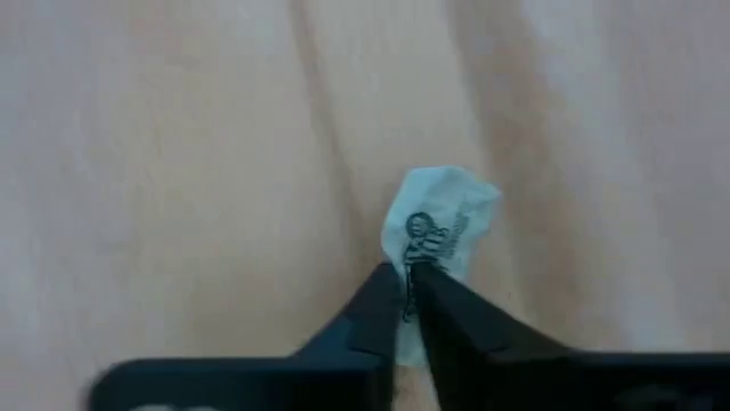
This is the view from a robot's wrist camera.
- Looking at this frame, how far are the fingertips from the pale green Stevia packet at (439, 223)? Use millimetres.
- Approximately 20 millimetres.
